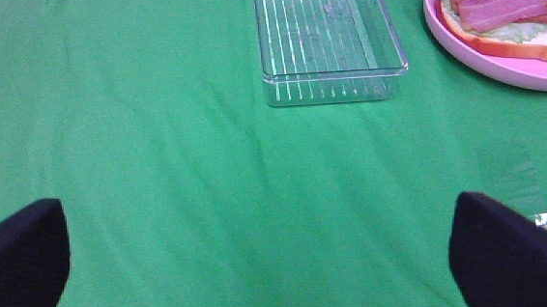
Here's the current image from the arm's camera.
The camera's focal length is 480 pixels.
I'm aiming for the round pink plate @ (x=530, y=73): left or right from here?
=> right
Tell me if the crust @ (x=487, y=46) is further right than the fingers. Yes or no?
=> yes
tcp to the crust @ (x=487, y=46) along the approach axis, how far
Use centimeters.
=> 37.1
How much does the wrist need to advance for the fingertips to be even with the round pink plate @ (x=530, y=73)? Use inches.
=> 12.9
